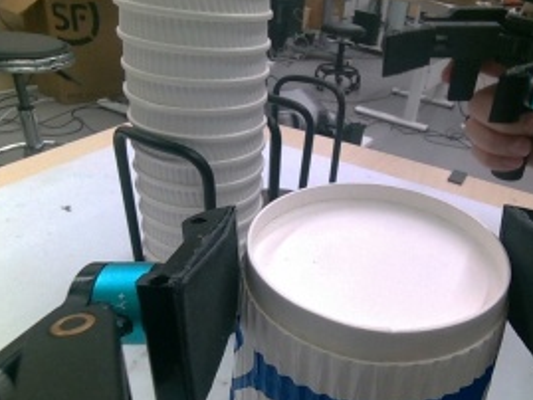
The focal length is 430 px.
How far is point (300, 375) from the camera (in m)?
0.077
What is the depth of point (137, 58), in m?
0.208
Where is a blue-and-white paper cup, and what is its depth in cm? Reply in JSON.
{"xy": [379, 313], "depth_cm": 7.6}
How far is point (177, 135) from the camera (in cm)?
22.0
